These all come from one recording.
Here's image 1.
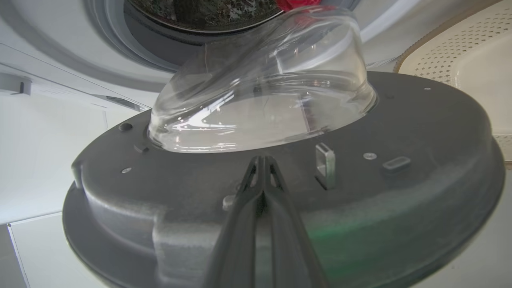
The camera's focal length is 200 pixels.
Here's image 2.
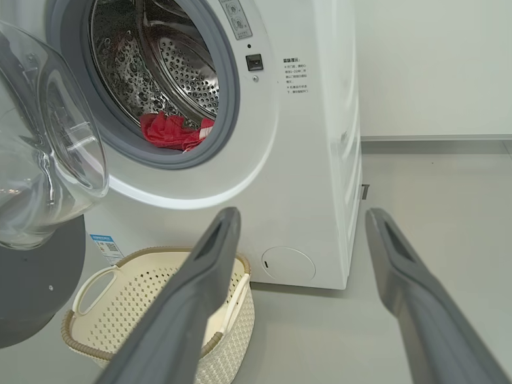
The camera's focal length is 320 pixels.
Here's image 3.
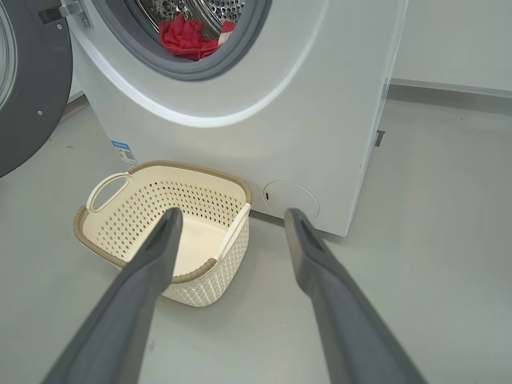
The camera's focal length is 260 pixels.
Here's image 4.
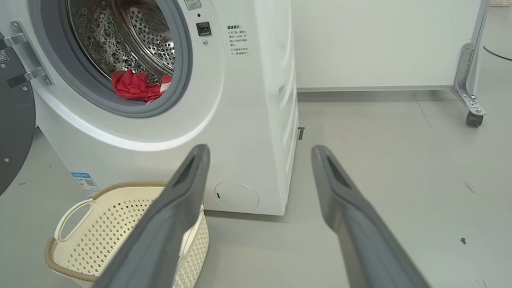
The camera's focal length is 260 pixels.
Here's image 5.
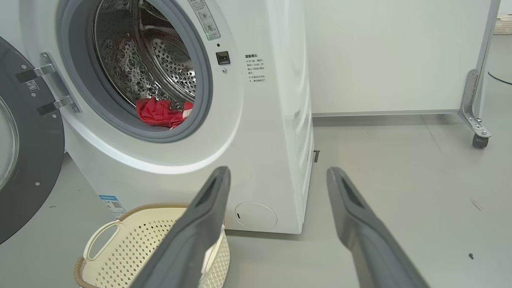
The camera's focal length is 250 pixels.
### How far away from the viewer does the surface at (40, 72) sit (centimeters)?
About 52.0 centimeters.

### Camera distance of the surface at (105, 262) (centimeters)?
About 54.7 centimeters.

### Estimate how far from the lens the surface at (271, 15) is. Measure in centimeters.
About 38.9 centimeters.

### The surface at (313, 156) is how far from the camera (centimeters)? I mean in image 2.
About 47.6 centimeters.

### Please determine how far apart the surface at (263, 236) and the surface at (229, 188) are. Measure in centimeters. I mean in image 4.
About 14.4 centimeters.

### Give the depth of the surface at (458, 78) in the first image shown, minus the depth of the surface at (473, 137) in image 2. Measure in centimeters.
-55.9 centimeters.

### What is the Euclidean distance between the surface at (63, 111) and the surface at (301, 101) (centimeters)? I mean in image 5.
About 56.5 centimeters.

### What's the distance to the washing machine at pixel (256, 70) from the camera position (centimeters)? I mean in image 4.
About 42.9 centimeters.

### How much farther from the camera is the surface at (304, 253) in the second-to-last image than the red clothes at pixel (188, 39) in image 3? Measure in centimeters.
9.6 centimeters.

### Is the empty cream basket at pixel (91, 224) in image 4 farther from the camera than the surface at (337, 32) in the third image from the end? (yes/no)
Yes.

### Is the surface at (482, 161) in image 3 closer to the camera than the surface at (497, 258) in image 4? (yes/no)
No.

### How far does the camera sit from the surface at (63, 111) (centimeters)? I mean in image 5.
About 58.7 centimeters.

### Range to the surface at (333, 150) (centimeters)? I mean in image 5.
About 96.9 centimeters.

